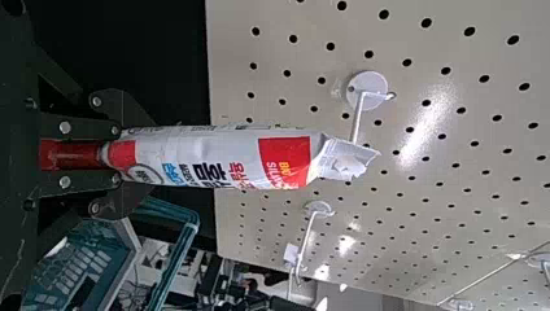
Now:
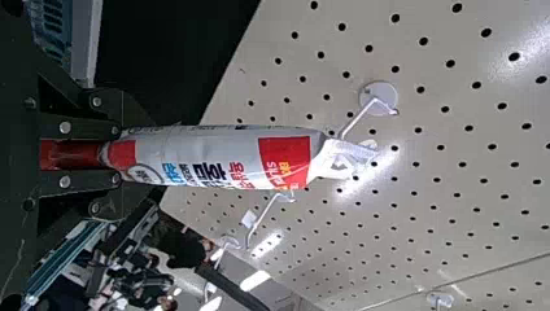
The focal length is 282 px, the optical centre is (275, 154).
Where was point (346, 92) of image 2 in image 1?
[331, 96]
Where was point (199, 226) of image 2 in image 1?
[259, 261]
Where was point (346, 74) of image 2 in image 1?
[322, 80]
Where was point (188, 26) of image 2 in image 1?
[163, 96]
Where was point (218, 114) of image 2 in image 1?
hidden
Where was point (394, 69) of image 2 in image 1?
[368, 54]
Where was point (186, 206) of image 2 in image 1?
[240, 246]
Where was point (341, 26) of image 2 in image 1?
[293, 37]
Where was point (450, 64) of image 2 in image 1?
[426, 23]
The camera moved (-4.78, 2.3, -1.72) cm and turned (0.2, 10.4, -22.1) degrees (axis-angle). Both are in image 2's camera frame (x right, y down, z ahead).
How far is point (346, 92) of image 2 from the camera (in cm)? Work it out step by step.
Same point in image 1: (331, 96)
Lens distortion: small
Without the rotation = (331, 96) rotated by (-0.2, -10.4, 22.1) degrees = (297, 114)
Shift in x = 297 - 346 = -49 px
Pixels from centre = 297 - 275 = 22 px
Depth = (focal length * move right - pixels from centre * move ahead) / shift = (282 * (-4.78) - 22 * (-1.72)) / (-49) = (-1347.96 - (-37.84)) / (-49) = -1310.12 / (-49) = 26.7 cm
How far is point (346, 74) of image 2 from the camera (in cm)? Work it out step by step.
Same point in image 1: (322, 80)
Lens distortion: small
Without the rotation = (322, 80) rotated by (-0.2, -10.4, 22.1) degrees = (295, 96)
Shift in x = 295 - 346 = -51 px
Pixels from centre = 295 - 275 = 20 px
Depth = (focal length * move right - pixels from centre * move ahead) / shift = (282 * (-4.78) - 20 * (-1.72)) / (-51) = (-1347.96 - (-34.4)) / (-51) = -1313.56 / (-51) = 25.8 cm
